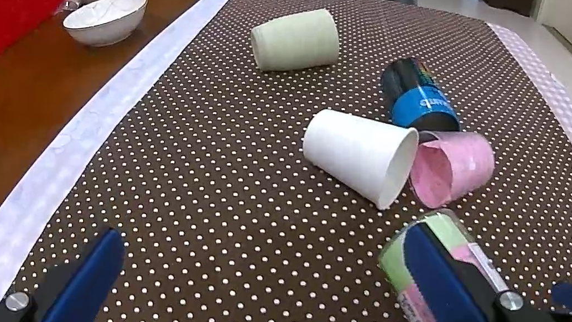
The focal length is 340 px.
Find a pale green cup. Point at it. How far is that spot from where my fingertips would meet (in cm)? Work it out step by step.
Where the fingertips would meet: pixel (261, 220), depth ~ 13.1 cm
Pale green cup: pixel (296, 47), depth ~ 42.6 cm
Ahead = object depth - fingertip depth = 42.6 - 13.1 = 29.5 cm
Right of the fingertips ~ 4.4 cm
Down from the fingertips ~ -14.3 cm
Total distance = sqrt(ahead**2 + right**2 + down**2) = sqrt(29.5**2 + 4.4**2 + (-14.3)**2) = 33.1 cm
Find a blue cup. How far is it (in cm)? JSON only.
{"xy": [420, 99], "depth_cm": 30.4}
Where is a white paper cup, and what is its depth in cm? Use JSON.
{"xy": [359, 155], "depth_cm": 26.1}
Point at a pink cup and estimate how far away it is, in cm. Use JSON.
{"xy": [459, 166], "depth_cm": 24.6}
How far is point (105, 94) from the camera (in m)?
0.433
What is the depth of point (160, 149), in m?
0.350
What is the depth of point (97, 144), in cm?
35.7
